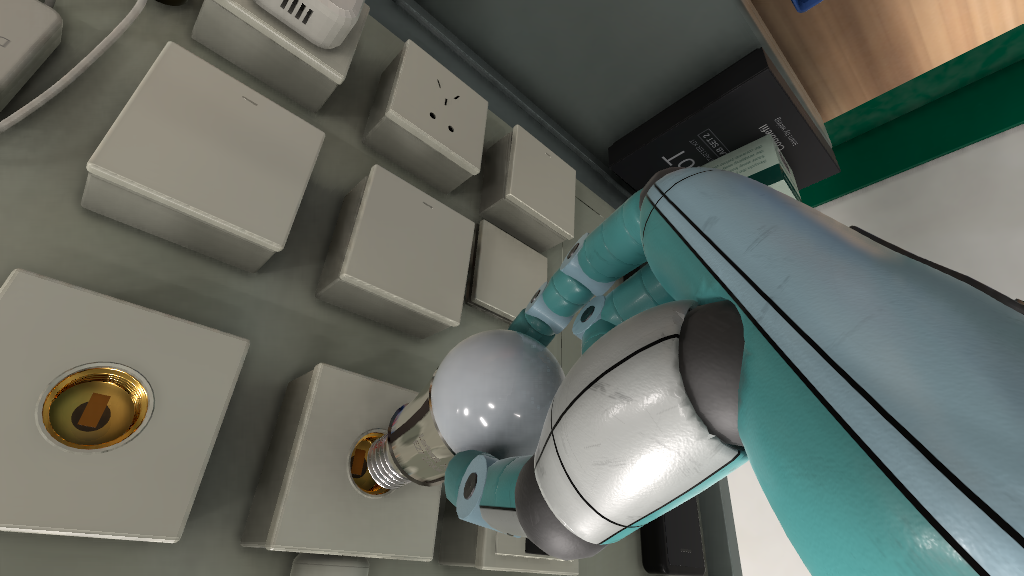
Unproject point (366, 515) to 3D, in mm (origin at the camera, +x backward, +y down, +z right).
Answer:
(-240, 112, -72)

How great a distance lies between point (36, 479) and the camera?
0.17 metres

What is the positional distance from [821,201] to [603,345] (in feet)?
6.04

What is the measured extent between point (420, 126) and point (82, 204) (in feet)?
0.68

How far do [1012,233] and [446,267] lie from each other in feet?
5.22

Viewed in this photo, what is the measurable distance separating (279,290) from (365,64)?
0.22 meters

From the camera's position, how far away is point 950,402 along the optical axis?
2.09 inches

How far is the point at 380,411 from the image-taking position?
263mm

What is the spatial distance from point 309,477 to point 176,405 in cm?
6.5

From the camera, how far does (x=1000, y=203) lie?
126.9cm

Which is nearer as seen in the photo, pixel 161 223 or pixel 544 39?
pixel 161 223

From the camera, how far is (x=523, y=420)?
17.4 centimetres

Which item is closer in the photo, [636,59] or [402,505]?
[402,505]

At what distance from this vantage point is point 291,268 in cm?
30.4

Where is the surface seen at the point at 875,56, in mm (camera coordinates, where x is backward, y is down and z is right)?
(-584, -279, 438)

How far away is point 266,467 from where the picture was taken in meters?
0.25

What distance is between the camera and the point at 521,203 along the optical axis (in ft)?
1.40

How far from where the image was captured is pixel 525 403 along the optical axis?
0.574ft

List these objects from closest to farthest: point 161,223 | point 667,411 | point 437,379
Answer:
point 667,411
point 437,379
point 161,223

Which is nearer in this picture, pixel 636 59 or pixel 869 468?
pixel 869 468

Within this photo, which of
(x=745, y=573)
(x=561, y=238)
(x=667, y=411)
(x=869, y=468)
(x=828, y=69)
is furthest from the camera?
(x=745, y=573)

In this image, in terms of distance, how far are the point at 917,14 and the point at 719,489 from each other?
572mm

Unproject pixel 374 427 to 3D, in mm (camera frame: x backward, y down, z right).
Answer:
(-258, 74, -73)
